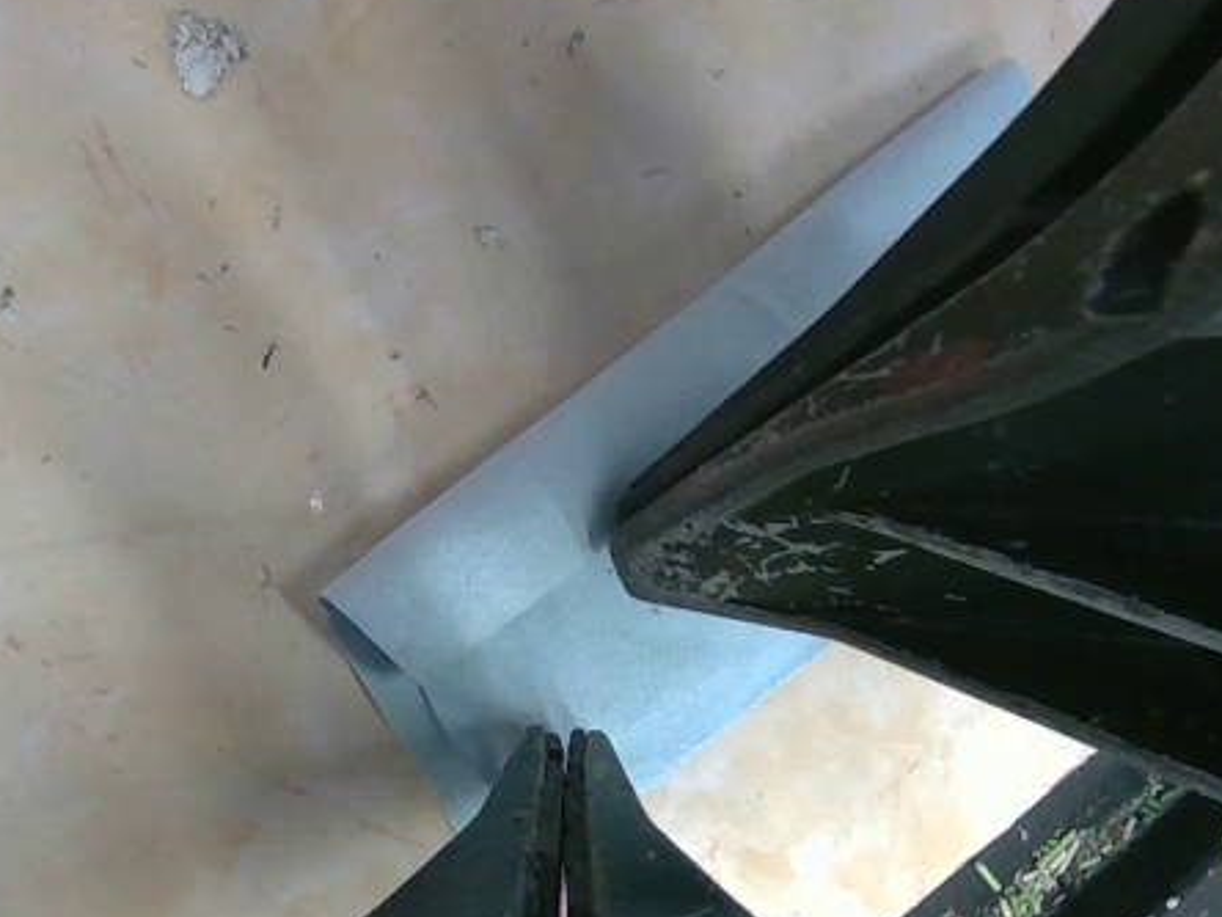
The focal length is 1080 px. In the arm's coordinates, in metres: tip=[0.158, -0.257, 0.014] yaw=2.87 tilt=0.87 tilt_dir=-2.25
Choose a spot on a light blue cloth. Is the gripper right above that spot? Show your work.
Light blue cloth: pixel (521, 579)
Where the gripper would land: (552, 752)
Error right in the picture ≈ -0.007 m
Error up in the picture ≈ 0.025 m
Picture right, in the arm's axes = (cos(yaw), sin(yaw)) = (cos(2.87), sin(2.87)) = (-0.963, 0.268)
Picture up, in the arm's axes = (-sin(yaw), cos(yaw)) = (-0.268, -0.963)
Move = error right · picture right + error up · picture up = -0.007 · (-0.963, 0.268) + 0.025 · (-0.268, -0.963) = (0.000, -0.026) m
Target = tip + move = (0.158, -0.257) + (0.000, -0.026) = (0.158, -0.283) m
Length of the move = √(0.000² + (-0.026)²) = 0.026 m
Lined up (within 0.02 m)? 0.026 ≥ 0.02, so no
